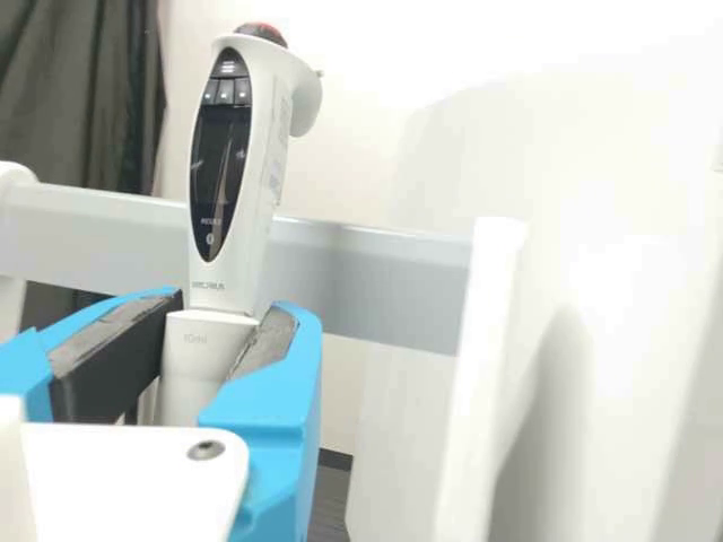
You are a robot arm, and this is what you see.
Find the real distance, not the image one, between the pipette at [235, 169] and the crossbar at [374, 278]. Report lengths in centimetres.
About 10.2 centimetres.
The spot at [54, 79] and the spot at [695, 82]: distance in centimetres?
About 120.4 centimetres.
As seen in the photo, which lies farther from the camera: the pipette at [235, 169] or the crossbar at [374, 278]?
The crossbar.
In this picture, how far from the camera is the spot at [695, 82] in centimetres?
About 17.4 centimetres.
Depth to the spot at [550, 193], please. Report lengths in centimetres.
About 24.8 centimetres.
